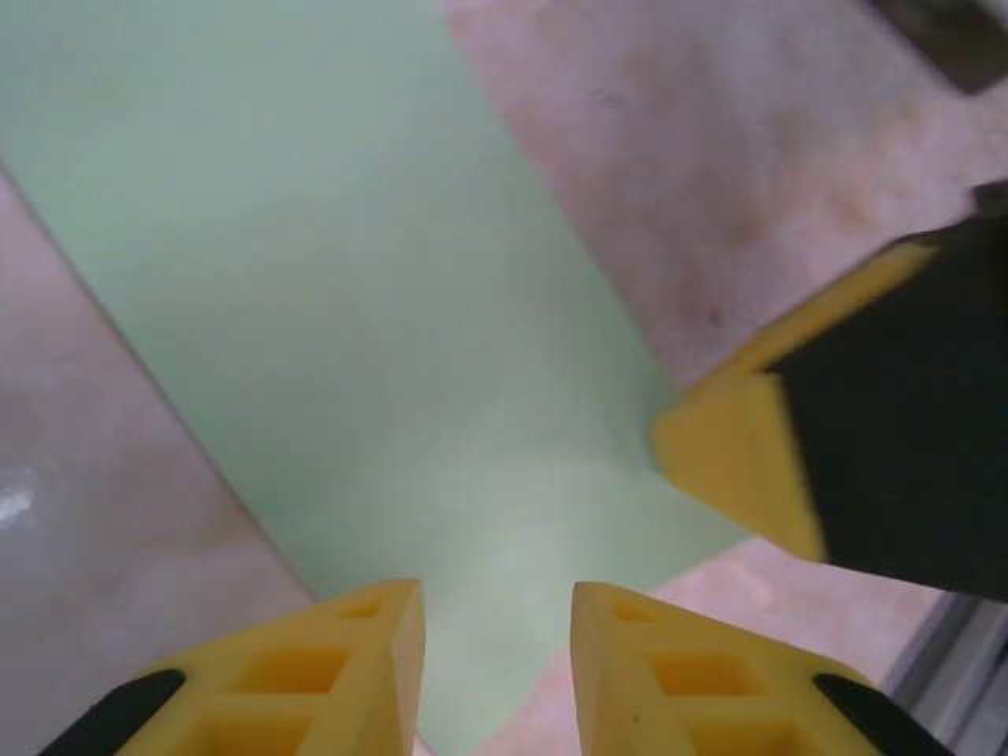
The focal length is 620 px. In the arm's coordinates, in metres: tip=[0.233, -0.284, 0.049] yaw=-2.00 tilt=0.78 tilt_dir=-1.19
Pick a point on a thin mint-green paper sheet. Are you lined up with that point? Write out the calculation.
Thin mint-green paper sheet: at (289, 189)
Going straight down, the gripper lands at: (384, 560)
Gap right in the image ≈ -0.021 m
Gap up in the image ≈ 0.075 m
Image right, in the arm's axes = (cos(yaw), sin(yaw)) = (cos(-2.00), sin(-2.00)) = (-0.416, -0.909)
Image up, in the arm's axes = (-sin(yaw), cos(yaw)) = (0.909, -0.416)
Move = gap right × image right + gap up × image up = -0.021 × (-0.416, -0.909) + 0.075 × (0.909, -0.416) = (0.077, -0.012) m
New position = tip + move = (0.233, -0.284) + (0.077, -0.012) = (0.310, -0.296) m
Length of the move = √(0.077² + (-0.012)²) = 0.078 m
Lined up (within 0.02 m)? 0.078 ≥ 0.02, so no
